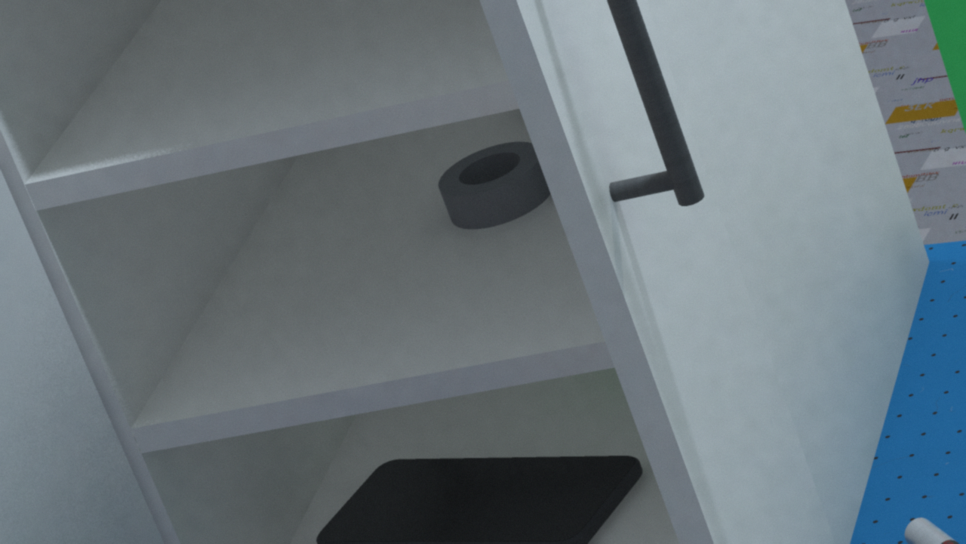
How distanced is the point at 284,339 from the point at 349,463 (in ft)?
0.593

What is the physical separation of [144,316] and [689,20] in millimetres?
318

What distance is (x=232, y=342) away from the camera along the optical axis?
1.761 metres

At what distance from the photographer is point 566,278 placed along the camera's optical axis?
169.8 cm

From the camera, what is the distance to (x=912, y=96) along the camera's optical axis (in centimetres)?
394.7

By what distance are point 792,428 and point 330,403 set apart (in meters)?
0.217

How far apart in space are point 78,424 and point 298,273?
0.162 metres

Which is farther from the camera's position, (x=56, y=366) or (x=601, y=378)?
(x=601, y=378)

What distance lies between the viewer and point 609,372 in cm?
190.0

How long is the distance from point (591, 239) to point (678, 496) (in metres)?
0.120

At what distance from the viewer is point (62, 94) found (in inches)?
67.30

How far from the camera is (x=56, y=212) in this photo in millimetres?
1684

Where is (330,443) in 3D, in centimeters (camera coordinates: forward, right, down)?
(191.9, -8.1, 9.0)

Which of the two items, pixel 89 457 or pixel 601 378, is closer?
pixel 89 457

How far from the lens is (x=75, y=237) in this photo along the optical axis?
1696 millimetres

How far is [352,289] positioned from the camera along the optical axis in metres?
1.769

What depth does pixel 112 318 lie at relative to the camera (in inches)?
67.54

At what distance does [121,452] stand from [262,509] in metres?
0.131

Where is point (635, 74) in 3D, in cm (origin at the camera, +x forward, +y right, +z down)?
(141.0, 5.9, -7.7)

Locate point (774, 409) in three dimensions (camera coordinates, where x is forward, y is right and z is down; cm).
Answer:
(159.7, 12.8, 6.0)
